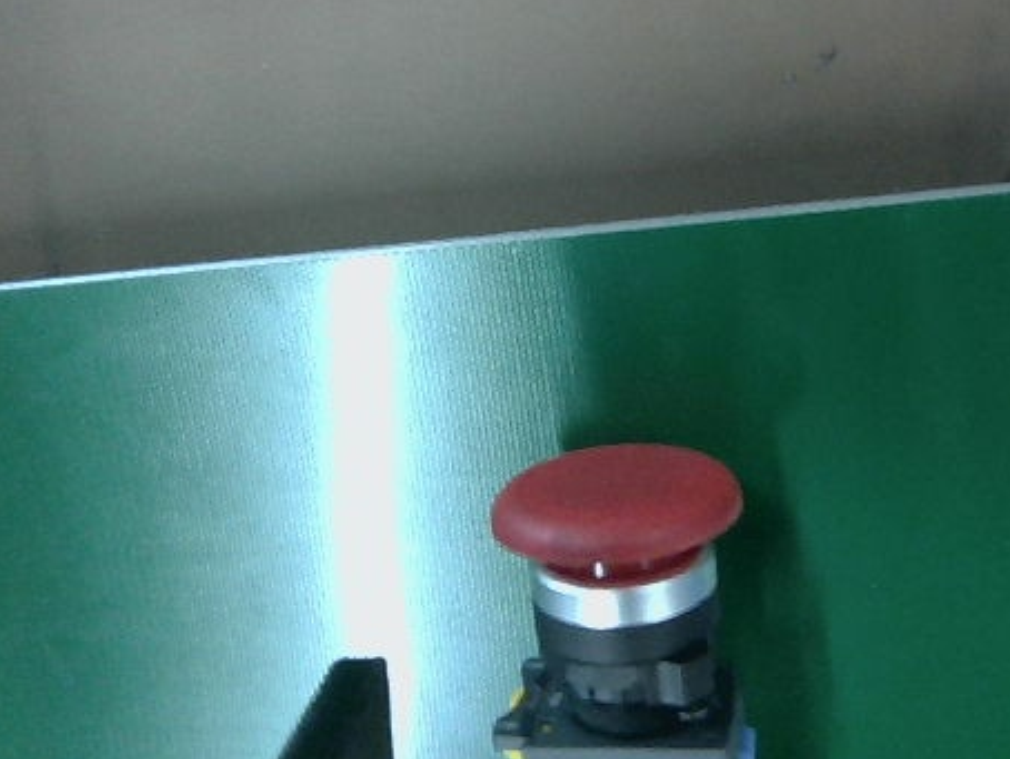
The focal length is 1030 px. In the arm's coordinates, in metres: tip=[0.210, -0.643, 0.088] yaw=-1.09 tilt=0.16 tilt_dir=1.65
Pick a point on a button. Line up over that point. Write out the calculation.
Button: at (621, 593)
Where the gripper would land: (699, 671)
Offset right in the picture ≈ -0.011 m
Offset up in the picture ≈ 0.014 m
Picture right, in the arm's axes = (cos(yaw), sin(yaw)) = (cos(-1.09), sin(-1.09)) = (0.462, -0.887)
Picture up, in the arm's axes = (-sin(yaw), cos(yaw)) = (0.887, 0.462)
Move = offset right × picture right + offset up × picture up = -0.011 × (0.462, -0.887) + 0.014 × (0.887, 0.462) = (0.007, 0.016) m
New position = tip + move = (0.210, -0.643) + (0.007, 0.016) = (0.217, -0.627) m
Distance to move = √(0.007² + 0.016²) = 0.017 m
Lined up before the move (within 0.02 m)? 0.017 < 0.02, so yes
